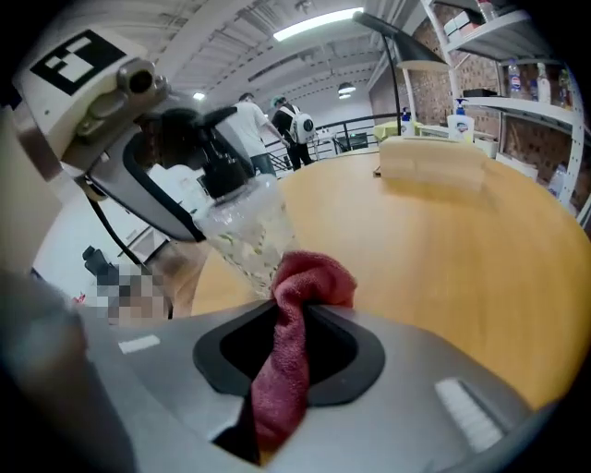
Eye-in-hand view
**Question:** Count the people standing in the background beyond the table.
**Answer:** Two people are standing in the background.

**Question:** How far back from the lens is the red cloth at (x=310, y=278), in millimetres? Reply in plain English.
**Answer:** About 96 millimetres.

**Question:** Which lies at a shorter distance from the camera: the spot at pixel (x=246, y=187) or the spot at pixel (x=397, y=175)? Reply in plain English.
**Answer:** The spot at pixel (x=246, y=187) is in front.

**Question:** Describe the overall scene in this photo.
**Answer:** A wrist or gripper camera looks across a rounded wooden table in a large indoor space with an exposed white ceiling. A reddish cloth and a clear plastic cup are close to the camera, with another gripper-like device on the left. Shelves with bottles stand against a brick-like wall on the right, and people are standing in the background.

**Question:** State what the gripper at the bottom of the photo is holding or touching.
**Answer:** It is touching a reddish-pink cloth, which lies across its dark opening.

